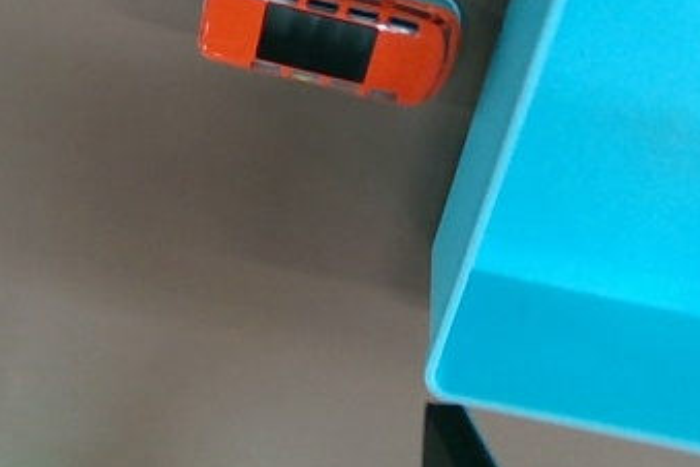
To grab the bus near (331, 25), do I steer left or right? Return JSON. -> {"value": "right"}
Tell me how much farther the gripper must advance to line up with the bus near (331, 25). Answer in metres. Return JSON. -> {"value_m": 0.19}
